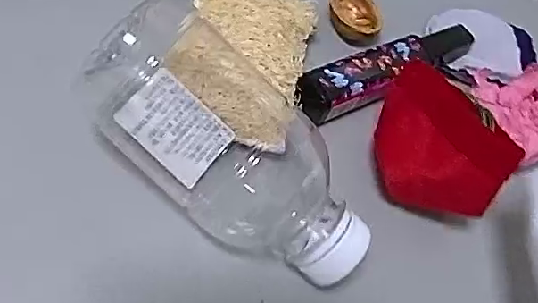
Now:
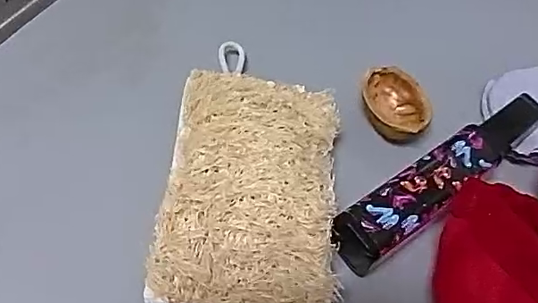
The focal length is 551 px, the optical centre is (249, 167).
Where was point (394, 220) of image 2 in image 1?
[345, 83]
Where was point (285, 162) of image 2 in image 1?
[270, 32]
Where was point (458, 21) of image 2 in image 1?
out of view
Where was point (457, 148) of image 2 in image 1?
[398, 47]
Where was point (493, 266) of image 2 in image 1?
[417, 119]
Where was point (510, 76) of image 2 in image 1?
[450, 13]
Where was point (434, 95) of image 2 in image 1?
[387, 19]
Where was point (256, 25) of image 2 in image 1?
out of view
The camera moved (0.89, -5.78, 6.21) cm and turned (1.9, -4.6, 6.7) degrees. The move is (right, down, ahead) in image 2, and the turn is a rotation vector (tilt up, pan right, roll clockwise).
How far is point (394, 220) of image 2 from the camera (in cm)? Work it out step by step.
In image 1: (345, 83)
Lens distortion: small
Without the rotation = (345, 83) rotated by (-1.9, 4.6, -6.7) degrees = (381, 87)
Shift in y = 87 − 220 = -133 px
Pixels from centre = 87 − 167 = -80 px
Depth = (focal length × move down − pixels from centre × move ahead) / shift = (551 × (-5.78) − (-80) × 6.21) / (-133) = (-3184.78 − (-496.8)) / (-133) = -2687.98 / (-133) = 20.2 cm
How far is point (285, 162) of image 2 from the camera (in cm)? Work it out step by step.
In image 1: (270, 32)
Lens distortion: small
Without the rotation = (270, 32) rotated by (-1.9, 4.6, -6.7) degrees = (299, 46)
Shift in y = 46 − 162 = -116 px
Pixels from centre = 46 − 167 = -121 px
Depth = (focal length × move down − pixels from centre × move ahead) / shift = (551 × (-5.78) − (-121) × 6.21) / (-116) = (-3184.78 − (-751.41)) / (-116) = -2433.37 / (-116) = 21.0 cm
